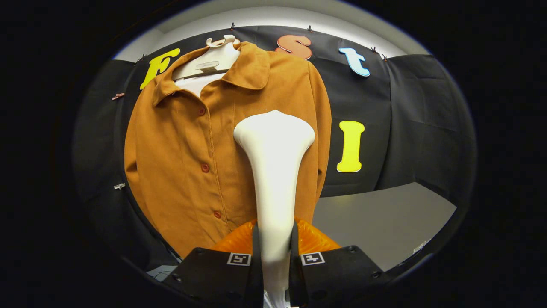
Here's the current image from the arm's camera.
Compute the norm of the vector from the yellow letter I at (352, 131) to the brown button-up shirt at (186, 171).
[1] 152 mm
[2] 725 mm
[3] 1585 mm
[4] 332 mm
2
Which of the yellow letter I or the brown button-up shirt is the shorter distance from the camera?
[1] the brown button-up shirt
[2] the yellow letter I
1
